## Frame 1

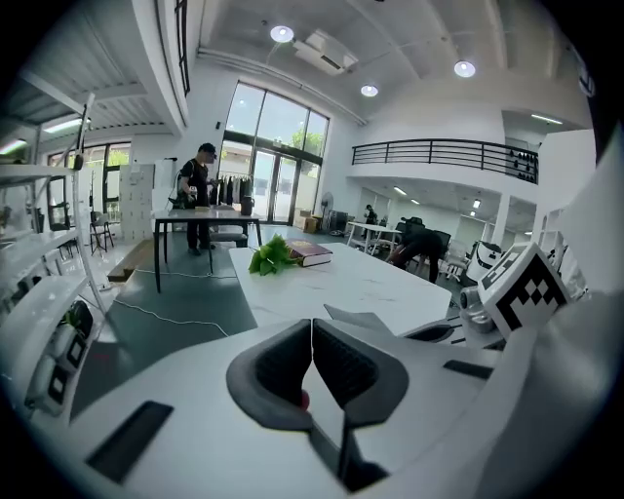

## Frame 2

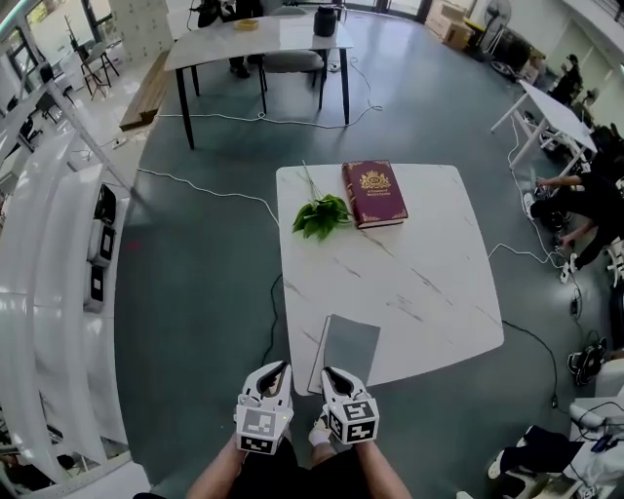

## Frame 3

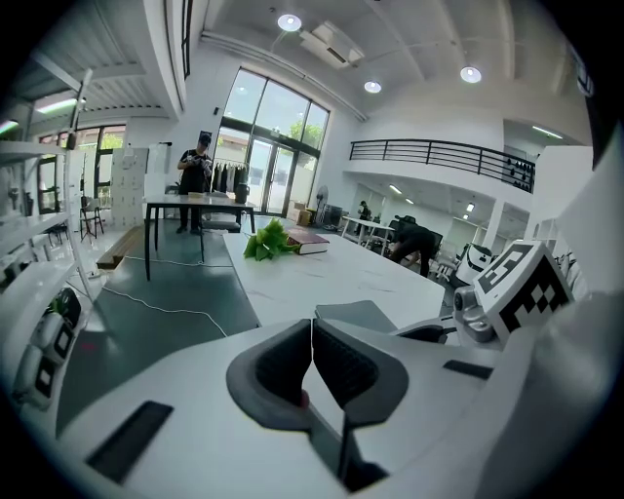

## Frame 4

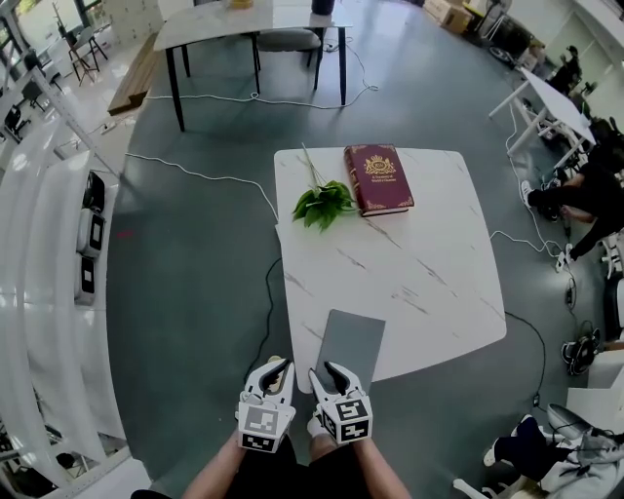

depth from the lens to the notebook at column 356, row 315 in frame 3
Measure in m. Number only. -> 0.29
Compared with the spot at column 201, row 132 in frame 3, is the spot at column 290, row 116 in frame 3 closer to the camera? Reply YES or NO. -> NO
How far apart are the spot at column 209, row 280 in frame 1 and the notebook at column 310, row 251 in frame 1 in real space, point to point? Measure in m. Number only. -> 1.57
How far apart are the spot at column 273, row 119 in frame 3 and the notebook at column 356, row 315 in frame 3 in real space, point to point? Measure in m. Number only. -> 5.26
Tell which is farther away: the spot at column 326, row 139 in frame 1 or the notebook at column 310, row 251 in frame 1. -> spot at column 326, row 139 in frame 1
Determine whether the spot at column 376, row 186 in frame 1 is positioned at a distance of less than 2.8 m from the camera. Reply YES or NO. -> NO
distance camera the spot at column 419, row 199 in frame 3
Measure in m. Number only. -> 4.62
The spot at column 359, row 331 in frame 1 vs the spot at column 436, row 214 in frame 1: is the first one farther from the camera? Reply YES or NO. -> NO
